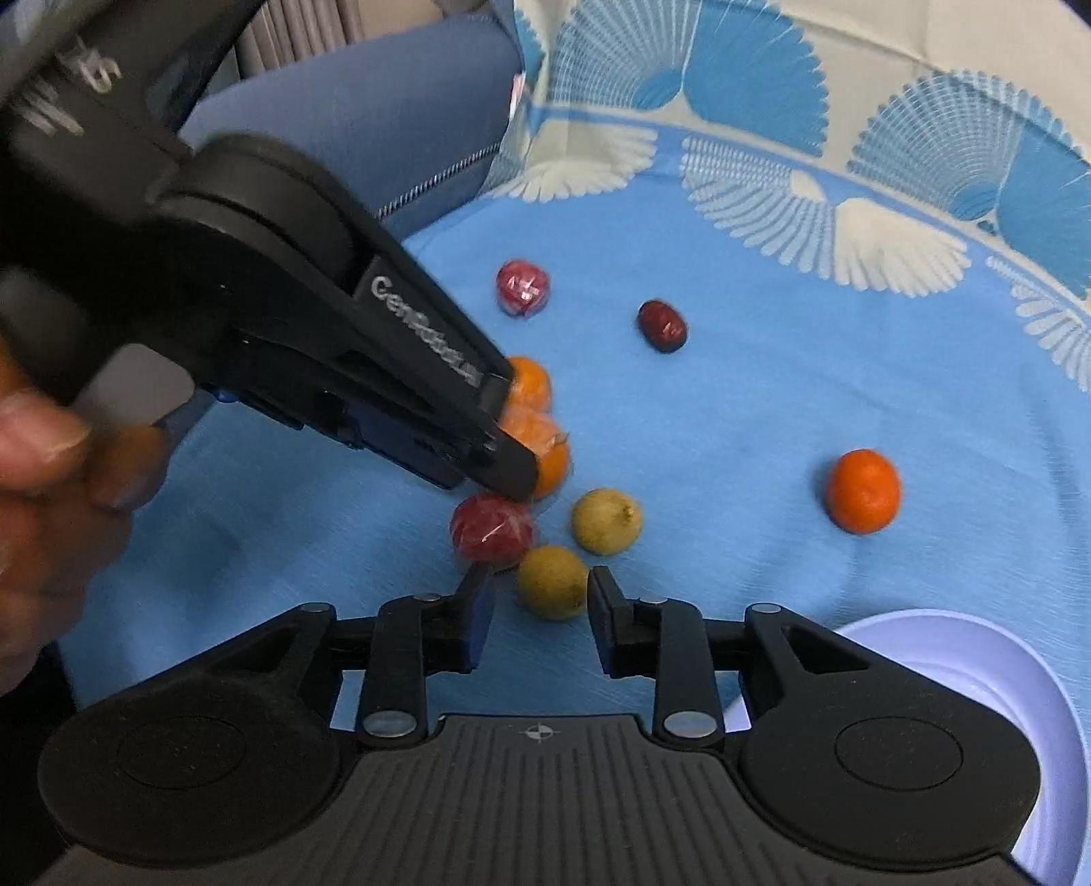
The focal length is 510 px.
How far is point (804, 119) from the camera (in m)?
0.326
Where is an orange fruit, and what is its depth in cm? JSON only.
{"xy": [861, 487], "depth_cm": 18.7}
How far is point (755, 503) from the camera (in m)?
0.210
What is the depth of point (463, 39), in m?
0.353
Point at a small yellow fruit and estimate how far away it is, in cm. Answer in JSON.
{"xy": [607, 521], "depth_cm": 19.1}
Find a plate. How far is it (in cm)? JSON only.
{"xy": [956, 650], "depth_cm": 13.7}
